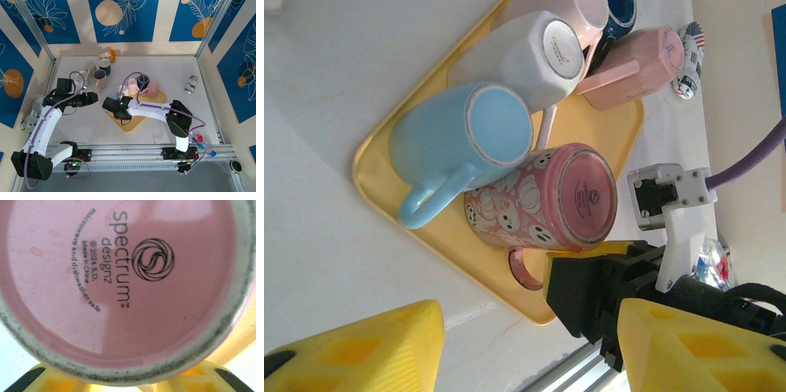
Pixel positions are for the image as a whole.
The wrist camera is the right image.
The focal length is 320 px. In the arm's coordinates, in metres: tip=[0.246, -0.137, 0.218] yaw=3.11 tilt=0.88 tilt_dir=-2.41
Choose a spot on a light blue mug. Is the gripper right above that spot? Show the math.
Light blue mug: at (460, 139)
Going straight down, the gripper lands at: (359, 264)
Error right in the image ≈ 0.033 m
Error up in the image ≈ 0.083 m
Image right, in the arm's axes = (cos(yaw), sin(yaw)) = (cos(3.11), sin(3.11)) = (-1.000, 0.032)
Image up, in the arm's axes = (-sin(yaw), cos(yaw)) = (-0.032, -1.000)
Move = error right * image right + error up * image up = 0.033 * (-1.000, 0.032) + 0.083 * (-0.032, -1.000) = (-0.036, -0.082) m
Goal = tip + move = (0.246, -0.137) + (-0.036, -0.082) = (0.210, -0.219) m
Distance to move = sqrt((-0.036)^2 + (-0.082)^2) = 0.090 m
Lined up (within 0.02 m)? 0.090 >= 0.02, so no
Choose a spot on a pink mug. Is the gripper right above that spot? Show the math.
Pink mug: at (541, 204)
Going straight down, the gripper lands at: (359, 264)
Error right in the image ≈ 0.085 m
Error up in the image ≈ 0.042 m
Image right, in the arm's axes = (cos(yaw), sin(yaw)) = (cos(3.11), sin(3.11)) = (-1.000, 0.032)
Image up, in the arm's axes = (-sin(yaw), cos(yaw)) = (-0.032, -1.000)
Move = error right * image right + error up * image up = 0.085 * (-1.000, 0.032) + 0.042 * (-0.032, -1.000) = (-0.086, -0.039) m
Goal = tip + move = (0.246, -0.137) + (-0.086, -0.039) = (0.160, -0.176) m
Distance to move = sqrt((-0.086)^2 + (-0.039)^2) = 0.094 m
Lined up (within 0.02 m)? 0.094 >= 0.02, so no
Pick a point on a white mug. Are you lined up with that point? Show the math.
White mug: at (533, 49)
Going straight down, the gripper lands at: (359, 264)
Error right in the image ≈ 0.083 m
Error up in the image ≈ 0.155 m
Image right, in the arm's axes = (cos(yaw), sin(yaw)) = (cos(3.11), sin(3.11)) = (-1.000, 0.032)
Image up, in the arm's axes = (-sin(yaw), cos(yaw)) = (-0.032, -1.000)
Move = error right * image right + error up * image up = 0.083 * (-1.000, 0.032) + 0.155 * (-0.032, -1.000) = (-0.088, -0.152) m
Goal = tip + move = (0.246, -0.137) + (-0.088, -0.152) = (0.158, -0.289) m
Distance to move = sqrt((-0.088)^2 + (-0.152)^2) = 0.176 m
Lined up (within 0.02 m)? 0.176 >= 0.02, so no
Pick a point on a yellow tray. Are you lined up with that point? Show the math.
Yellow tray: at (614, 139)
Going straight down, the gripper lands at: (359, 264)
Error right in the image ≈ 0.338 m
Error up in the image ≈ 0.158 m
Image right, in the arm's axes = (cos(yaw), sin(yaw)) = (cos(3.11), sin(3.11)) = (-1.000, 0.032)
Image up, in the arm's axes = (-sin(yaw), cos(yaw)) = (-0.032, -1.000)
Move = error right * image right + error up * image up = 0.338 * (-1.000, 0.032) + 0.158 * (-0.032, -1.000) = (-0.343, -0.147) m
Goal = tip + move = (0.246, -0.137) + (-0.343, -0.147) = (-0.097, -0.284) m
Distance to move = sqrt((-0.343)^2 + (-0.147)^2) = 0.373 m
Lined up (within 0.02 m)? 0.373 >= 0.02, so no
